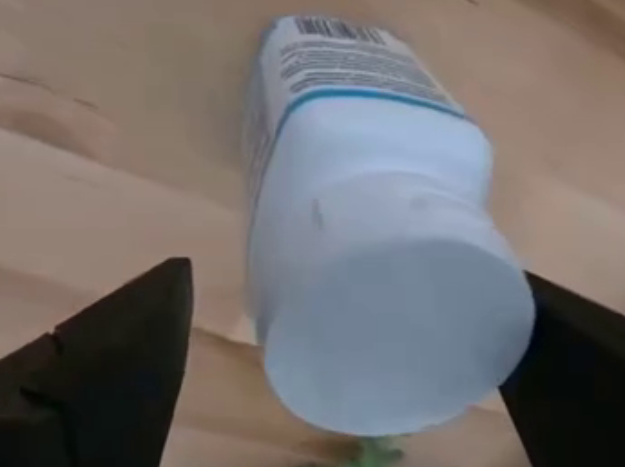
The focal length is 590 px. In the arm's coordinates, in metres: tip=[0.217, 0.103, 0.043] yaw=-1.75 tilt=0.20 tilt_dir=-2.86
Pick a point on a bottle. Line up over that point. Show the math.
Bottle: pixel (388, 292)
Spot straight below the gripper: (341, 277)
Error right in the picture ≈ 0.000 m
Error up in the picture ≈ 0.021 m (measured parallel to the ground, though from here the point appears below the landing spot)
Picture right, in the arm's axes = (cos(yaw), sin(yaw)) = (cos(-1.75), sin(-1.75)) = (-0.178, -0.984)
Picture up, in the arm's axes = (-sin(yaw), cos(yaw)) = (0.984, -0.178)
Move = error right × picture right + error up × picture up = 0.000 × (-0.178, -0.984) + 0.021 × (0.984, -0.178) = (0.021, -0.004) m
New position = tip + move = (0.217, 0.103) + (0.021, -0.004) = (0.238, 0.099) m
Distance to move = √(0.021² + (-0.004)²) = 0.021 m
Lined up already (within 0.02 m)? 0.021 ≥ 0.02, so no
